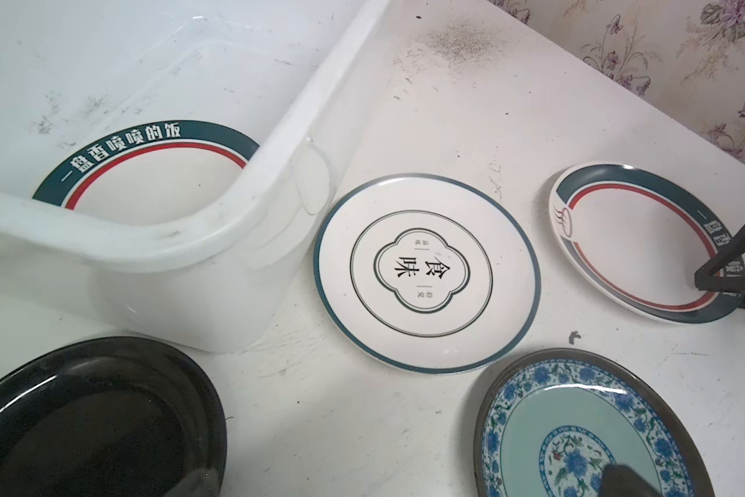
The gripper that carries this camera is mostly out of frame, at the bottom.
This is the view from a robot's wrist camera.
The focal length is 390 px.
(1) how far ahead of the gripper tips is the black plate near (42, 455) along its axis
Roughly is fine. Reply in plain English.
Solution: Looking down the gripper's axis, the fingertips are behind the black plate near (42, 455) by 9 cm.
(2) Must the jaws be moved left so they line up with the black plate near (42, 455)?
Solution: Yes
